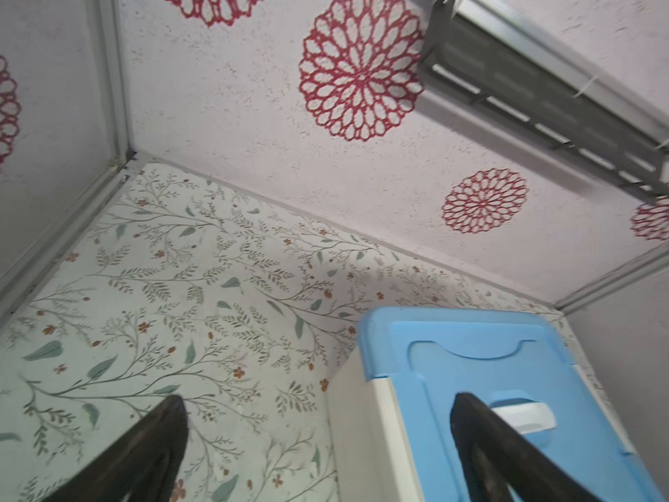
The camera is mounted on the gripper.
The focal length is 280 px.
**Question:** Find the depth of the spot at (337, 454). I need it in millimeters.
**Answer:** The depth is 364 mm.

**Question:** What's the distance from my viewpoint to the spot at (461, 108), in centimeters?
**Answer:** The depth is 49.6 cm.

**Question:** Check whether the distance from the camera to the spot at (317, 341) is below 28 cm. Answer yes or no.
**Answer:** No.

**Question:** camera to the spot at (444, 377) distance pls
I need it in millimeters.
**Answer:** It's 298 mm away.

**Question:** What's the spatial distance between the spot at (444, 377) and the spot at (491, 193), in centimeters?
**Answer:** I'd say 46.0 cm.

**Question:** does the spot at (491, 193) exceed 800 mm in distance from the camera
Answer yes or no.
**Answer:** No.

